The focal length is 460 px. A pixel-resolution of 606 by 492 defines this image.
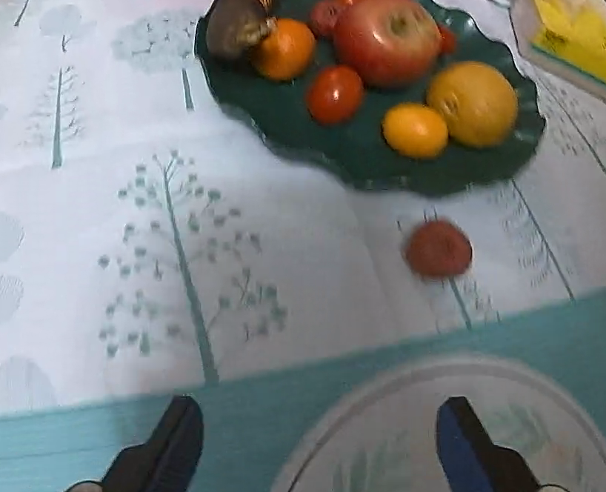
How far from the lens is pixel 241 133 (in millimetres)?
255

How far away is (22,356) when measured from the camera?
171 mm

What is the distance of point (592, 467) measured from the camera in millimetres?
184

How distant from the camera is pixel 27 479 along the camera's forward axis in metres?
0.14

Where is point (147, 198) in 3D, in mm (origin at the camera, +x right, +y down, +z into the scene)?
(-79, -25, 223)

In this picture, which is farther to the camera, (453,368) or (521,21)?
(521,21)

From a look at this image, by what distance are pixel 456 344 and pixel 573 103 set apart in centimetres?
28.7

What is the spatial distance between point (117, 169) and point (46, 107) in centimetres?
8.0

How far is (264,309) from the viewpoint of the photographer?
0.20m

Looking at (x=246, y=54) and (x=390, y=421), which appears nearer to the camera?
(x=390, y=421)

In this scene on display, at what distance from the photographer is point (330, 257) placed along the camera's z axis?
222 millimetres

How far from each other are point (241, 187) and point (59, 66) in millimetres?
171

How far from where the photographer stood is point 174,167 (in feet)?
0.77

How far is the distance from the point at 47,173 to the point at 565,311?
30.3 centimetres

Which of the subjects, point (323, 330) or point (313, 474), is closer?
point (313, 474)

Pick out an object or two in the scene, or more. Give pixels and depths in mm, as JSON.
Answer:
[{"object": "yellow tissue pack", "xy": [583, 41], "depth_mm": 331}, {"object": "dark green wavy plate", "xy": [465, 174], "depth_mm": 246}, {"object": "dark brown fruit", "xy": [242, 7], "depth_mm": 243}, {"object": "red apple", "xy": [387, 36], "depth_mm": 242}, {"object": "yellow pear", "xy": [472, 103], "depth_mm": 246}]

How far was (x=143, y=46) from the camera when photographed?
28.7cm

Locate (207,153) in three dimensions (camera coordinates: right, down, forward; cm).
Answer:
(-5.2, -5.1, 24.4)
